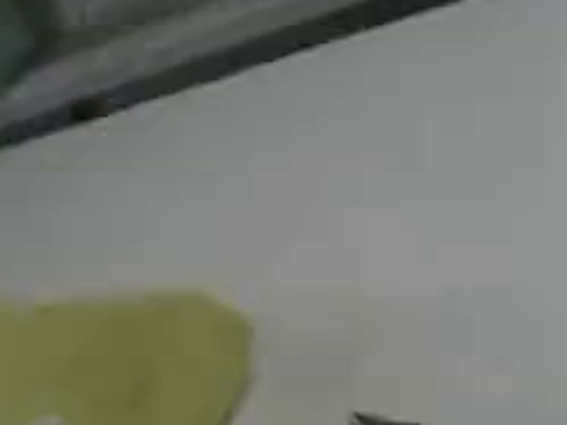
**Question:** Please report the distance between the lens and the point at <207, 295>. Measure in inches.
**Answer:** It's roughly 14.2 in from the lens.

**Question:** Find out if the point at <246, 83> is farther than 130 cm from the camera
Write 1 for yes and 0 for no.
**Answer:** 0

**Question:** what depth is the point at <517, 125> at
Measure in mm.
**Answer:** I'd say 394 mm.

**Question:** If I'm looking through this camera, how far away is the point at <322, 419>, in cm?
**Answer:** The camera is 26.5 cm from the point at <322, 419>.

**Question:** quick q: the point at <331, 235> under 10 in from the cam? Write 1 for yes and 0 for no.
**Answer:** 0

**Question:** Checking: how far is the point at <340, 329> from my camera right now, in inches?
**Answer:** 12.0 in.

